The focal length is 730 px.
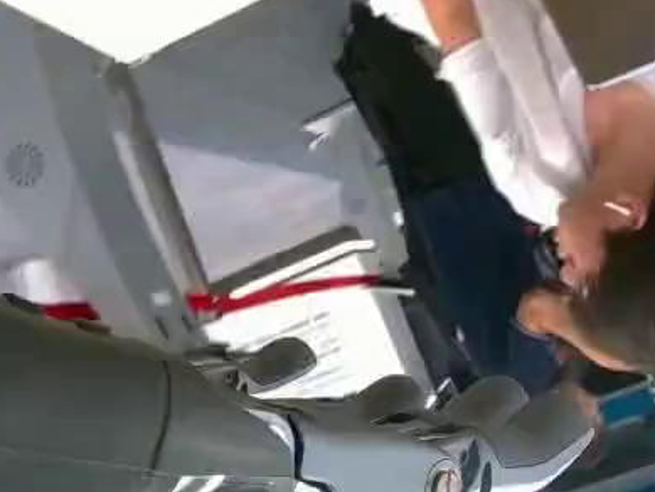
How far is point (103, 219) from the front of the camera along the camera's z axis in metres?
1.482

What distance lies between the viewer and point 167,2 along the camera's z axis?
0.622 meters

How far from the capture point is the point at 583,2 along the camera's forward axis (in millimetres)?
353

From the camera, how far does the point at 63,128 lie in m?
1.503

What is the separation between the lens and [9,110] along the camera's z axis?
1.547 meters

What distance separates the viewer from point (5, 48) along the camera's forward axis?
155.8 centimetres

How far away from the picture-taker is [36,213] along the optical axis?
1.520 metres

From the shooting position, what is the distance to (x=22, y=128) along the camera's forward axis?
1.532 m

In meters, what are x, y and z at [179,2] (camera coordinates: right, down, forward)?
(-0.126, -0.209, 0.627)

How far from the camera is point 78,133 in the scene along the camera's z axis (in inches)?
60.53

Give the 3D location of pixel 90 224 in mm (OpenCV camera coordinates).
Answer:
(-458, -43, 1467)
